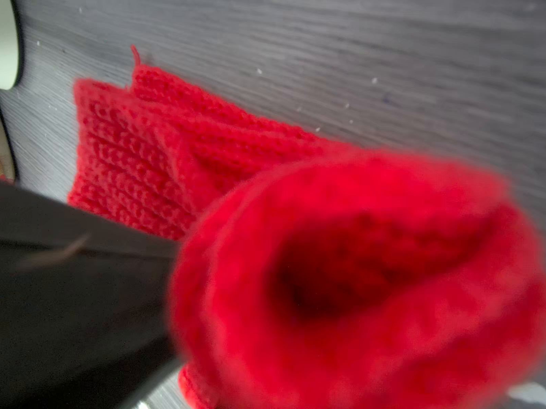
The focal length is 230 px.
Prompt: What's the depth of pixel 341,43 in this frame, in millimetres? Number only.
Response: 71

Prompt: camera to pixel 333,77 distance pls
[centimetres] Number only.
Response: 7.4

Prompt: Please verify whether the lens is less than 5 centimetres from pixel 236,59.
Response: Nope.

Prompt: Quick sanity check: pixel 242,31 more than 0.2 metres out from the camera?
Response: Nope.

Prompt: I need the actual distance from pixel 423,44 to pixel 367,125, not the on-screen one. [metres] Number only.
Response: 0.022

